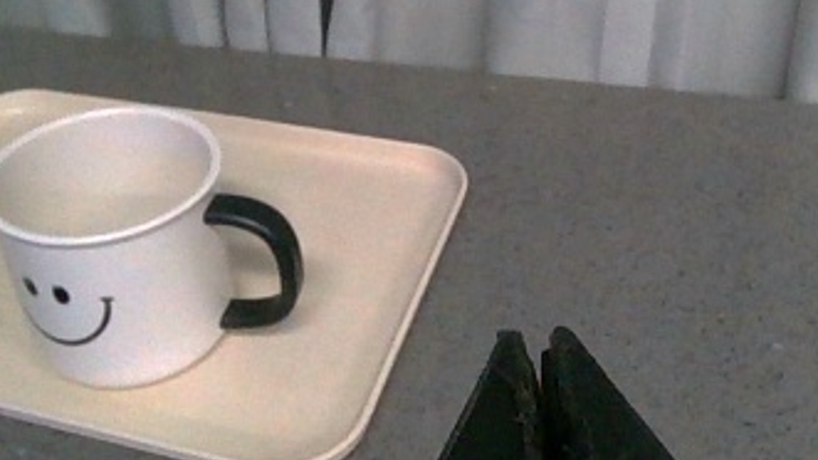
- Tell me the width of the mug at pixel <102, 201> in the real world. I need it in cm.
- 8.8 centimetres
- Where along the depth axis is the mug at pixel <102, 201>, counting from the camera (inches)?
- 17.4 inches
